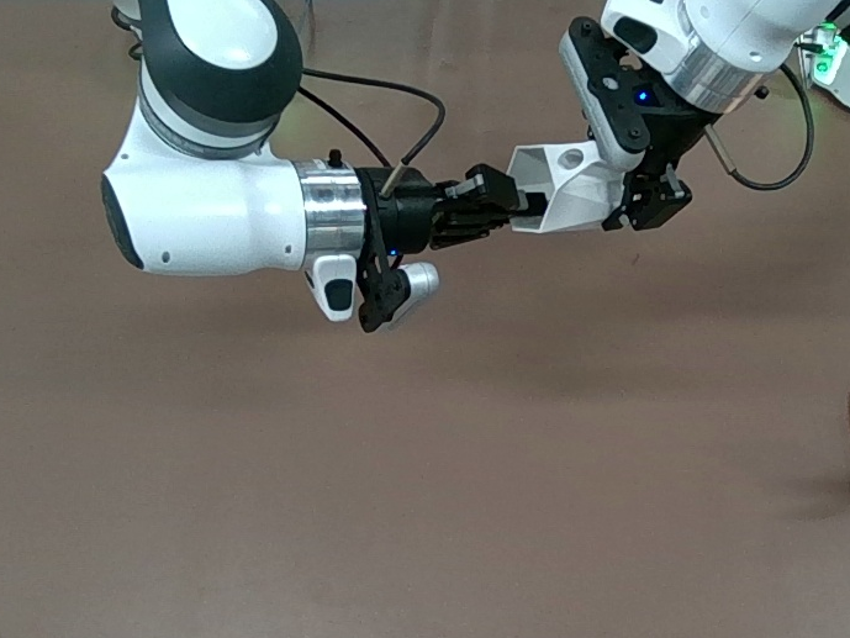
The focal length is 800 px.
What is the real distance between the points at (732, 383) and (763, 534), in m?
0.212
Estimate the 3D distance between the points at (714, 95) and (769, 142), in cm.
72.9
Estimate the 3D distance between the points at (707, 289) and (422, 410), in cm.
45.0
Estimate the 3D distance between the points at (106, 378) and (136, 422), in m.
0.086
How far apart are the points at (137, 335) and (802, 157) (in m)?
1.044
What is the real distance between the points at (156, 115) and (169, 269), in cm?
10.8
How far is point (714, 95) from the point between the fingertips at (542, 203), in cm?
21.8
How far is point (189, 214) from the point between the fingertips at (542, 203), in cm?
32.1
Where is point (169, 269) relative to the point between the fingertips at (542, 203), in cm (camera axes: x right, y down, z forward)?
-27.4, 8.4, -17.6
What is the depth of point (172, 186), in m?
0.567
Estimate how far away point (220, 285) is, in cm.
119.9
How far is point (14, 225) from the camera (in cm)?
124.6
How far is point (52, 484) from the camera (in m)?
1.101
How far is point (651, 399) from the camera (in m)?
1.125
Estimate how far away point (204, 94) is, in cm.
51.5
